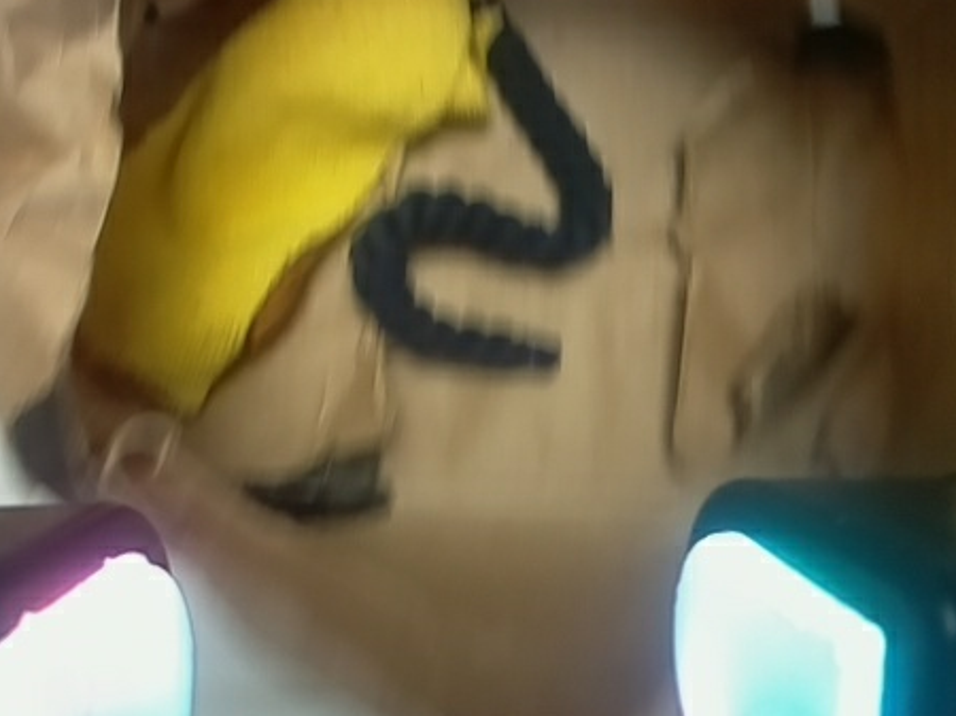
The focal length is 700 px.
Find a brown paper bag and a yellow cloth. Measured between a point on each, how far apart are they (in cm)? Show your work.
Brown paper bag: pixel (948, 205), depth ~ 15.8 cm
Yellow cloth: pixel (289, 124), depth ~ 22.8 cm
Difference in the image plane ~ 17.0 cm
Depth difference = 22.8 - 15.8 = 7.0 cm
Straight-line distance = sqrt(difference in the image plane**2 + depth difference**2) = sqrt(17.0**2 + 7.0**2) = 18.4 cm
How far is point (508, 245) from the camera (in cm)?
23.0
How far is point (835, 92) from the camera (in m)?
0.220
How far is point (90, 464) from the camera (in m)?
0.118
